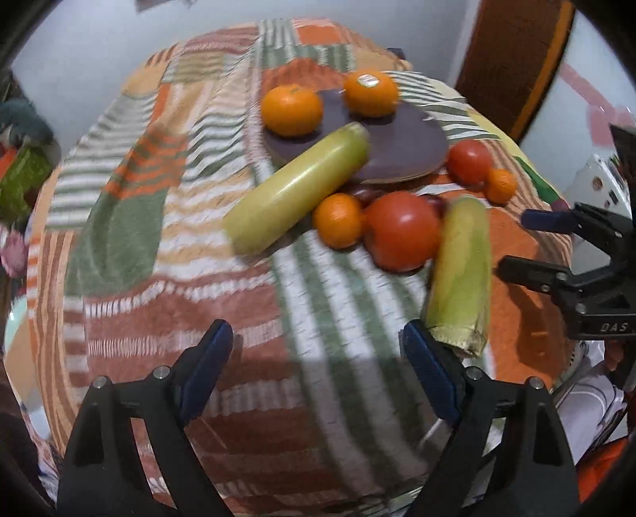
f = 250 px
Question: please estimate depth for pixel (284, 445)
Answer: Approximately 0.087 metres.

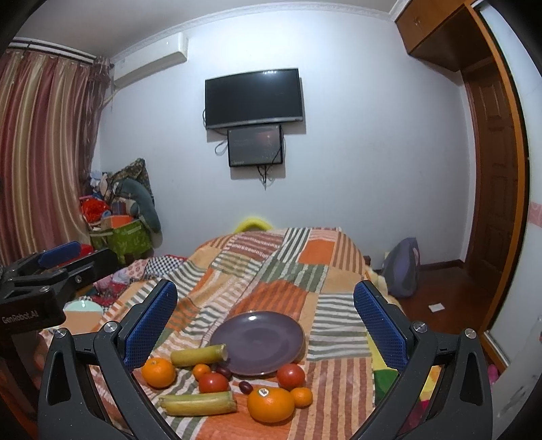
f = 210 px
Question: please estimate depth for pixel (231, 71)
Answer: Approximately 1.327 metres.

